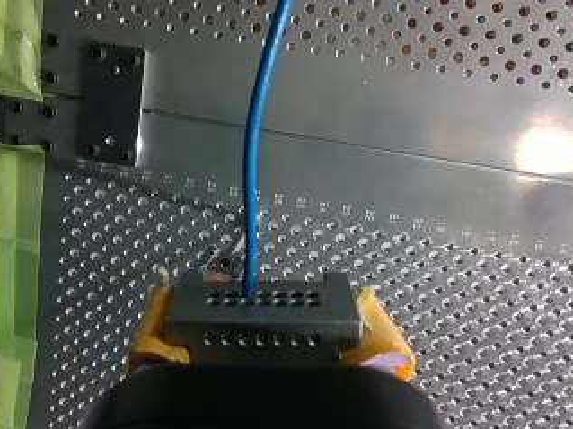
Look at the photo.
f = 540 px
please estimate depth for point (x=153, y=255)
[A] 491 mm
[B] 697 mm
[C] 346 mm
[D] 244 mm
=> A
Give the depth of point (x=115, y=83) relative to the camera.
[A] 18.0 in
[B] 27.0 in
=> A
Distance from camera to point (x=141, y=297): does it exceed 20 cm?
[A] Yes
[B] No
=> A
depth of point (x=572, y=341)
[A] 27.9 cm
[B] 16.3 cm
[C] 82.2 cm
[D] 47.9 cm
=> D
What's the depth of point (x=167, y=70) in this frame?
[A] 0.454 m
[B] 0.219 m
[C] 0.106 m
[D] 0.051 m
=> A
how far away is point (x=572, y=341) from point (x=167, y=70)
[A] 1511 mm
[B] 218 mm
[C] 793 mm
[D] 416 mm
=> D
